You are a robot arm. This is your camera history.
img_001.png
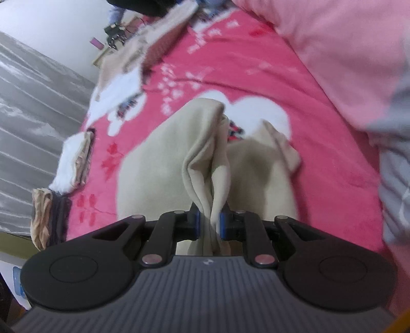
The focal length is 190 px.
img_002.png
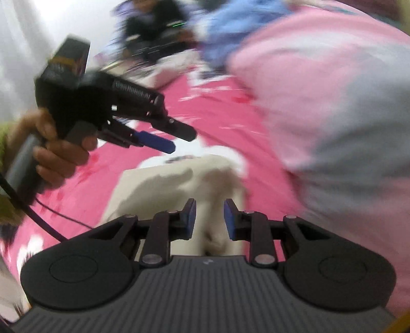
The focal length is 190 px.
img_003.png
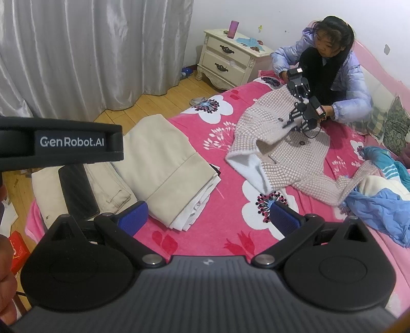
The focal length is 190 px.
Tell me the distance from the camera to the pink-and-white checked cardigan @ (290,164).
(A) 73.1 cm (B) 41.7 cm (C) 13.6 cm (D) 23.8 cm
A
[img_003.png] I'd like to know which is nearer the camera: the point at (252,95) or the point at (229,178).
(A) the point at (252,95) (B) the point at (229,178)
B
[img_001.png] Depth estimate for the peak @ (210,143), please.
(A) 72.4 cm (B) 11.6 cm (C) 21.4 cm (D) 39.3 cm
B
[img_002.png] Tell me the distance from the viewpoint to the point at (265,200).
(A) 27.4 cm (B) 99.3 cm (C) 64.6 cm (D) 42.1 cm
A
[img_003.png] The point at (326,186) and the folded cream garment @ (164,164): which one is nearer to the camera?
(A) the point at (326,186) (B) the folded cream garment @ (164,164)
B
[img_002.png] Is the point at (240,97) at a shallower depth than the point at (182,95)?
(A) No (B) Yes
B
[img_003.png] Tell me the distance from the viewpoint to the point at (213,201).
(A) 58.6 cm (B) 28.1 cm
A
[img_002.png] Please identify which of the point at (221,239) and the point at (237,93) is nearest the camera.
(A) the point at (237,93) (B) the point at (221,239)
B
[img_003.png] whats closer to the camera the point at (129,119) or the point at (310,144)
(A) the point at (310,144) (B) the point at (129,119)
A
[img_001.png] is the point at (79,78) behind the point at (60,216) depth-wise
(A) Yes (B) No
A
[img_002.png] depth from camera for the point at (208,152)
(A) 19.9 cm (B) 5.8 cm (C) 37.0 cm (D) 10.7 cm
C
